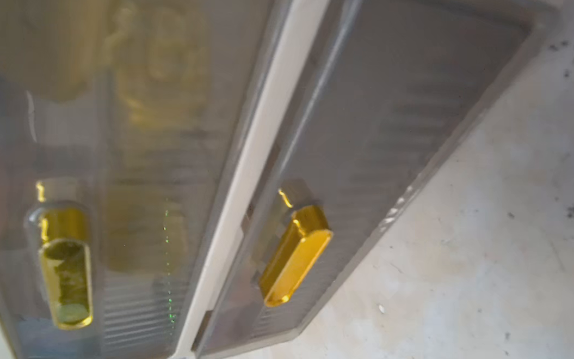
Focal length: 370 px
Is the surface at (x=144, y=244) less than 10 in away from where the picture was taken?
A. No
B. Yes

B. Yes

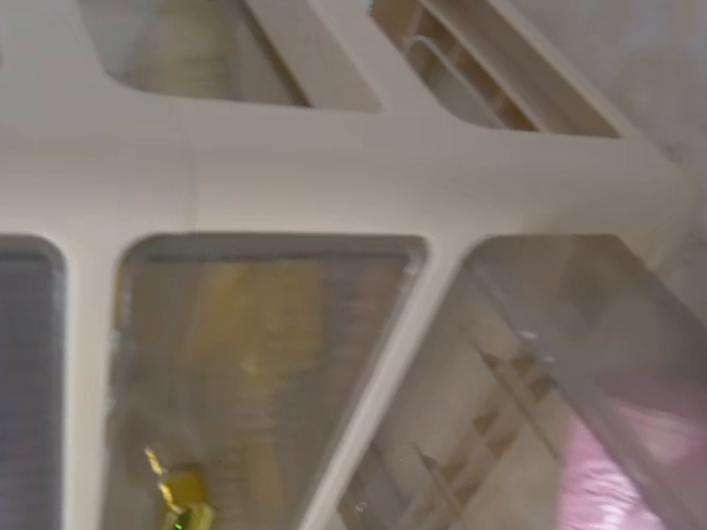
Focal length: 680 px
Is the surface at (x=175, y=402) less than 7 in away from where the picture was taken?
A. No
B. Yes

B. Yes

